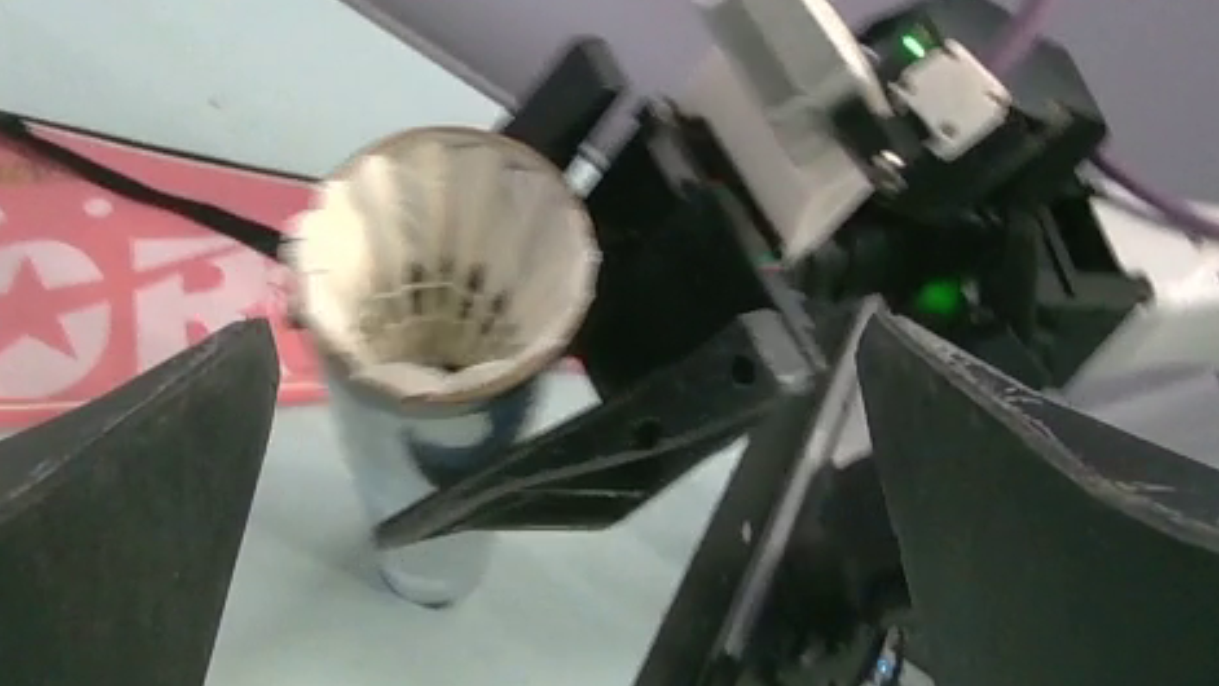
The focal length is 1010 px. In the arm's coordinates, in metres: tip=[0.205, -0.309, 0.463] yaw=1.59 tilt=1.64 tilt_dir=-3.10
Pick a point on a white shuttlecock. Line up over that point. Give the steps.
White shuttlecock: pixel (443, 260)
Spot straight below the gripper: below the image
Error right in the image ≈ -0.007 m
Error up in the image ≈ 0.066 m
Image right, in the arm's axes = (cos(yaw), sin(yaw)) = (cos(1.59), sin(1.59)) = (-0.019, 1.000)
Image up, in the arm's axes = (-sin(yaw), cos(yaw)) = (-1.000, -0.019)
Move = error right × image right + error up × image up = -0.007 × (-0.019, 1.000) + 0.066 × (-1.000, -0.019) = (-0.066, -0.008) m
New position = tip + move = (0.205, -0.309) + (-0.066, -0.008) = (0.139, -0.317) m
Distance to move = √((-0.066)² + (-0.008)²) = 0.066 m
Lined up already (within 0.02 m)? 0.066 ≥ 0.02, so no
